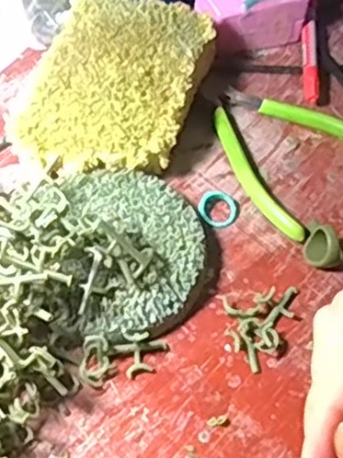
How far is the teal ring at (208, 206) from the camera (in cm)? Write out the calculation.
Edges: (196, 209), (239, 209)
Real span ≈ 2.5 cm
Span in the image = 239 - 196 = 43 px
Focal length ≈ 660 px
Depth = focal length × real span / span in the image = 660 × 2.5 / 43 = 38.4 cm
